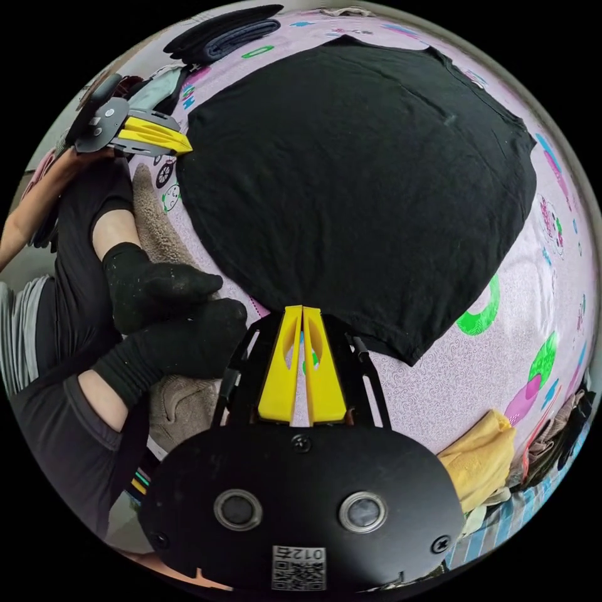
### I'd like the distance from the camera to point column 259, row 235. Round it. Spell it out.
thirty-one centimetres

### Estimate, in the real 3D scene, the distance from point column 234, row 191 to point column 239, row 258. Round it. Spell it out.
fourteen centimetres

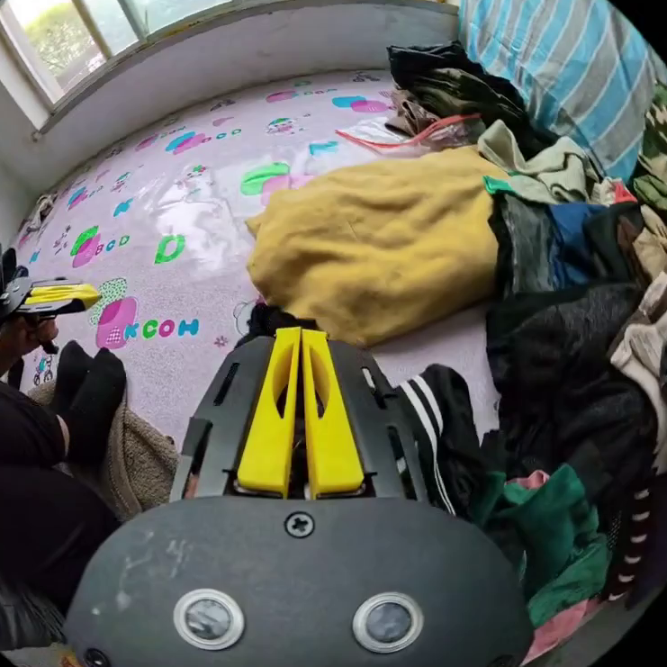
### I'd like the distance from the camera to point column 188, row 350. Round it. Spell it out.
sixty-five centimetres

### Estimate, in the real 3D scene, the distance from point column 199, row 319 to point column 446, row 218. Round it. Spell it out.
seventy-six centimetres

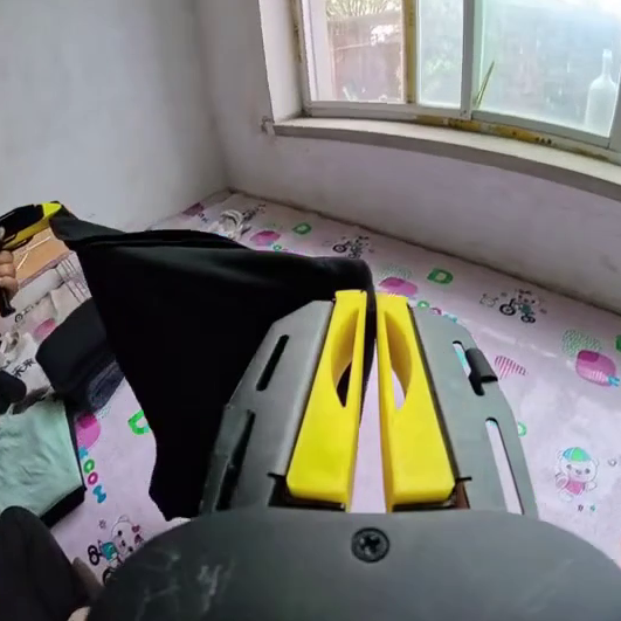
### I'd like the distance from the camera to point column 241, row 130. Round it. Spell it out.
two hundred twenty-three centimetres

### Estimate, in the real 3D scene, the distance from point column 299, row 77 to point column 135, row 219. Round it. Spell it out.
one hundred fifty-seven centimetres

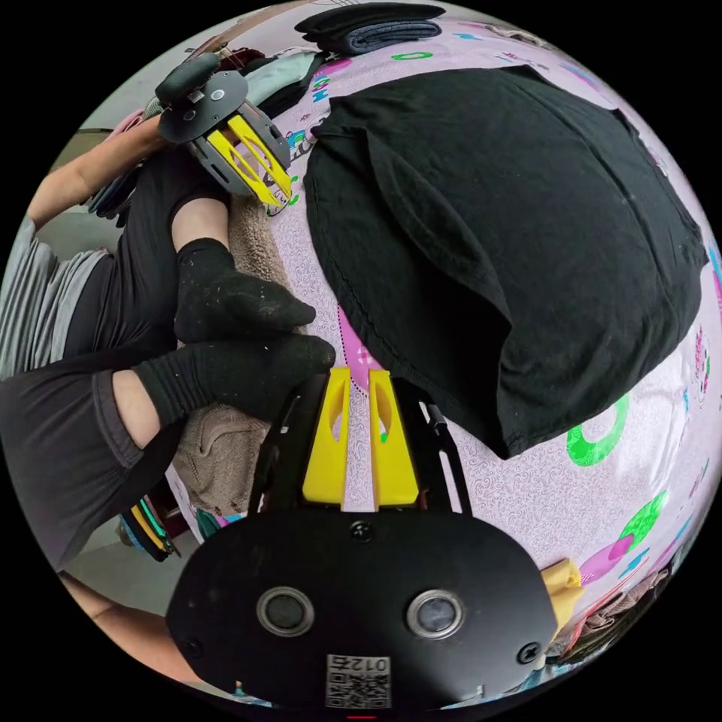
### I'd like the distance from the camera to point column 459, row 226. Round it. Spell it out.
twenty-four centimetres

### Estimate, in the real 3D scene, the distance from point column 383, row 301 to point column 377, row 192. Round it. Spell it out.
twenty centimetres

